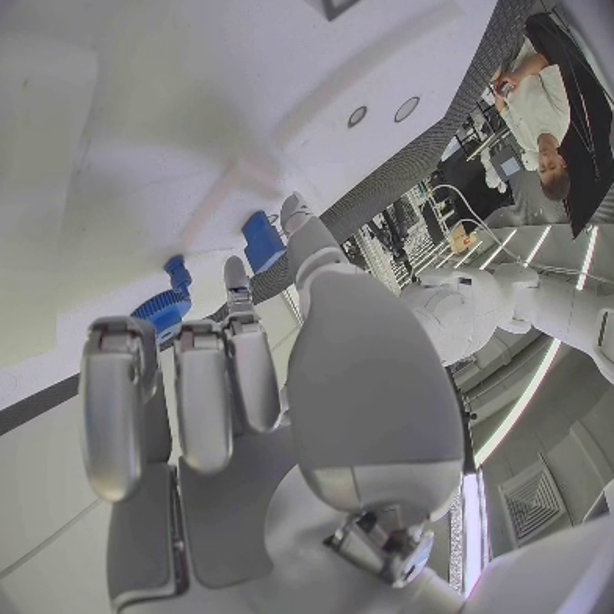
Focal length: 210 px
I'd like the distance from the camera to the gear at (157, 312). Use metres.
0.139
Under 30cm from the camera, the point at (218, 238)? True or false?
True.
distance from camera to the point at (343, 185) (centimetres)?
20.1
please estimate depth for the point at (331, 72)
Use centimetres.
6.9
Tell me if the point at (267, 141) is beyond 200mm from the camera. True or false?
False.
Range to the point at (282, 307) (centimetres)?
140.1
